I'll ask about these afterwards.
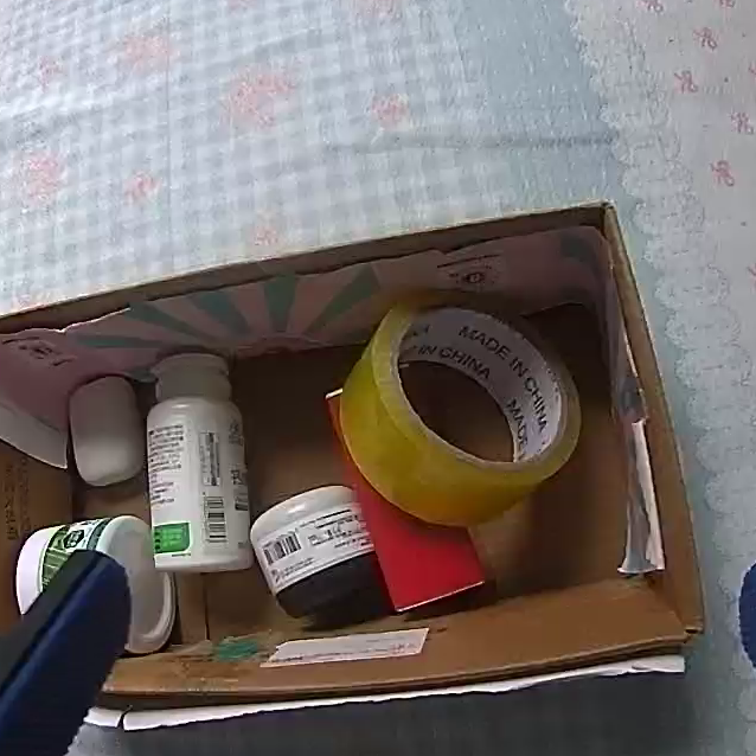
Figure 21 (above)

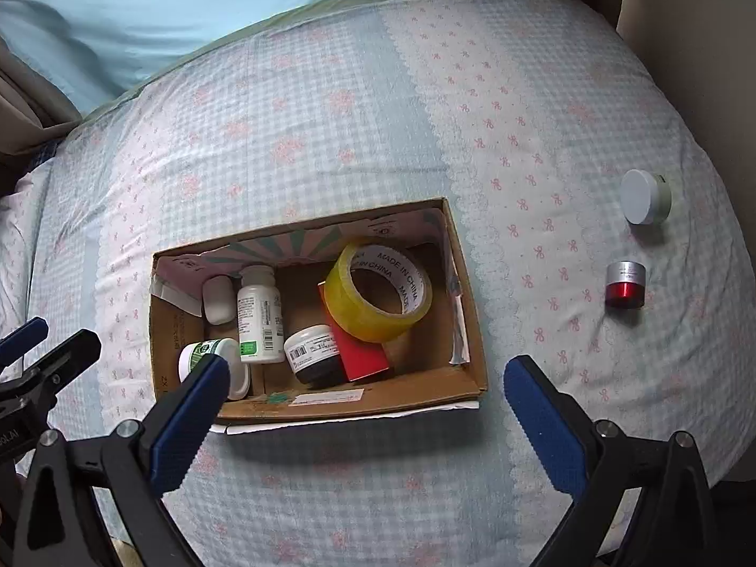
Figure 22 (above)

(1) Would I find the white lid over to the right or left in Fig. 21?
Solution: left
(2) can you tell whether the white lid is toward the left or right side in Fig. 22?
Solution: left
